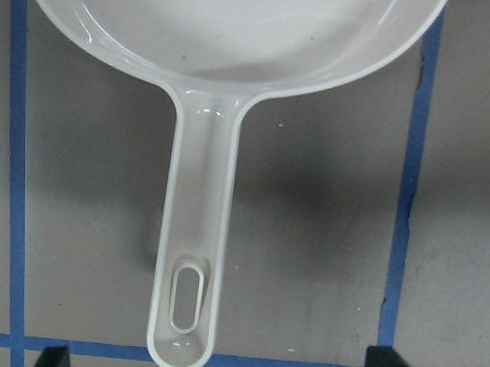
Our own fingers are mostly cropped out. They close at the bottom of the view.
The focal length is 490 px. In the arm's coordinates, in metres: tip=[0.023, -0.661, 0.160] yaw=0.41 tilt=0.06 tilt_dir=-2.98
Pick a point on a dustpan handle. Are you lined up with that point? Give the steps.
Dustpan handle: pixel (191, 256)
Spot straight below the gripper: (219, 289)
Error right in the picture ~ -0.014 m
Error up in the picture ~ 0.013 m
Picture right, in the arm's axes = (cos(yaw), sin(yaw)) = (cos(0.41), sin(0.41)) = (0.917, 0.399)
Picture up, in the arm's axes = (-sin(yaw), cos(yaw)) = (-0.399, 0.917)
Move = error right * picture right + error up * picture up = -0.014 * (0.917, 0.399) + 0.013 * (-0.399, 0.917) = (-0.018, 0.006) m
Target = tip + move = (0.023, -0.661) + (-0.018, 0.006) = (0.005, -0.655) m
Distance to move = sqrt((-0.018)**2 + 0.006**2) = 0.019 m
Lined up (within 0.02 m)? 0.019 < 0.02, so yes
